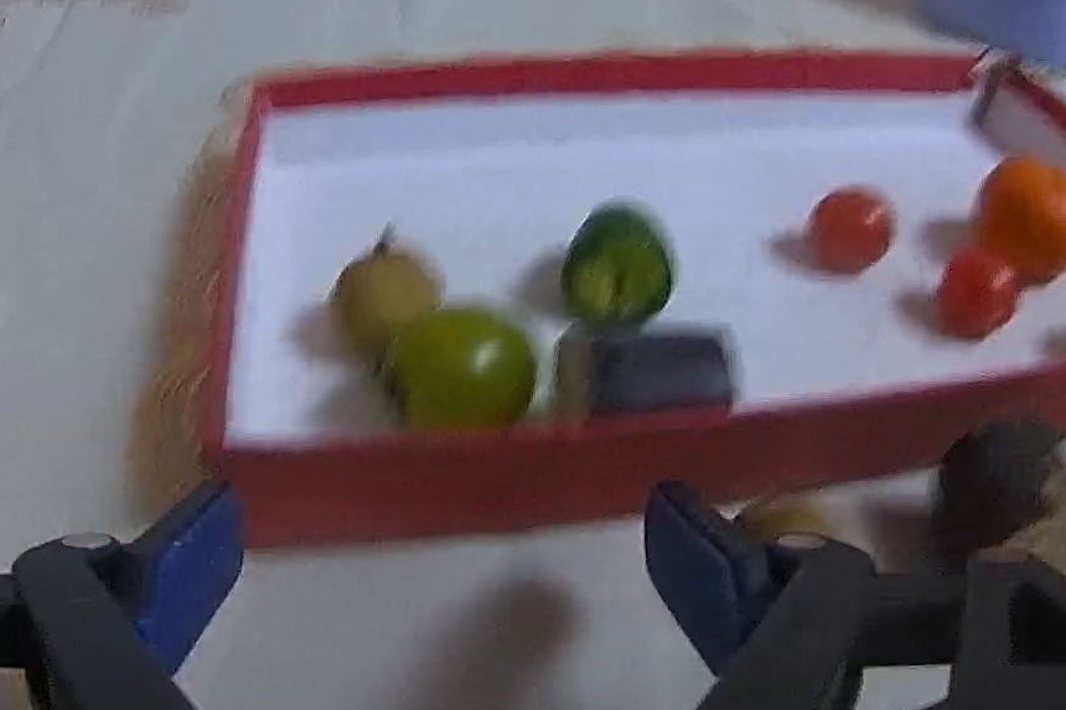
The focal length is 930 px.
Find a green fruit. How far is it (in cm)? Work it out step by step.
Pixel: (461, 364)
Endpoints: (386, 367), (536, 367)
Apparent span = 536 - 386 = 150 px
Real span: about 3.3 cm
Distance = focal length * real span / apparent span = 930 * 3.3 / 150 = 20.5 cm
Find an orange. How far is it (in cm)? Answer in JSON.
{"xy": [1033, 213], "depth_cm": 25.8}
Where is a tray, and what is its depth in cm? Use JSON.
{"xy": [482, 162], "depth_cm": 33.7}
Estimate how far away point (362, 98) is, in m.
0.332
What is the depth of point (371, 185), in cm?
32.4
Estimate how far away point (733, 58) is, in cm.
34.4
